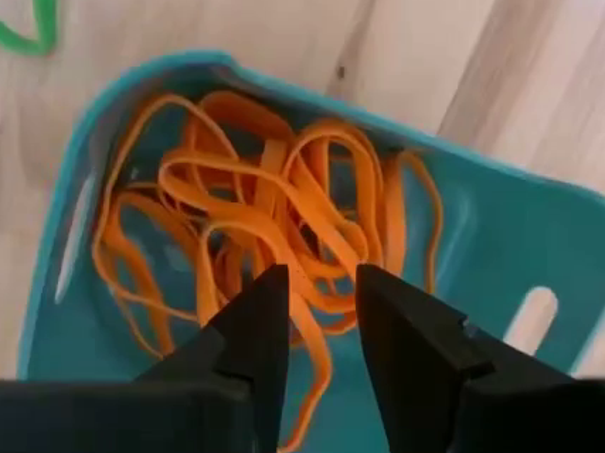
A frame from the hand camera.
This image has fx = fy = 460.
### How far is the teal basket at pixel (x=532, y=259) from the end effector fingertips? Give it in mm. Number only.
109

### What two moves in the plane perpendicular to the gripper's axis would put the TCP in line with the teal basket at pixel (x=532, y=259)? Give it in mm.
right by 86, then down by 22

